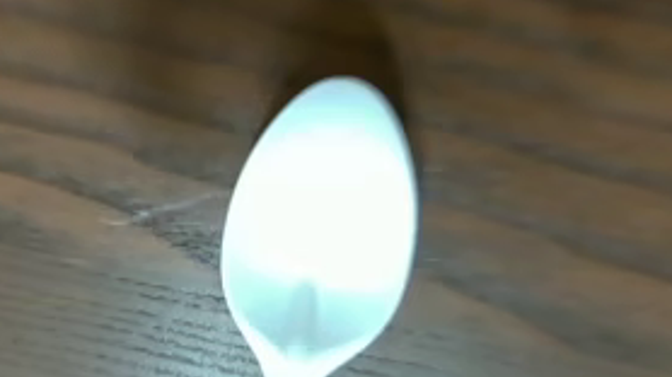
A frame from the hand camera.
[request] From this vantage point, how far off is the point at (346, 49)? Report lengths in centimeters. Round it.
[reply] About 16 centimeters from the camera.
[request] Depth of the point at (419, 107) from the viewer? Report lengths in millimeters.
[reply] Depth: 161 millimeters.
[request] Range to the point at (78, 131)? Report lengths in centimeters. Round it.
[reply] I'd estimate 16 centimeters.
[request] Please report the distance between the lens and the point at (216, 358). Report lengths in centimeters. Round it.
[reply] The point at (216, 358) sits about 17 centimeters away.
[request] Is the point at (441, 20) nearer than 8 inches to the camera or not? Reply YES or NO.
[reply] YES
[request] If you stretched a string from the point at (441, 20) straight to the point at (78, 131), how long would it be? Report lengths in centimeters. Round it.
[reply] Estimated: 8 centimeters.
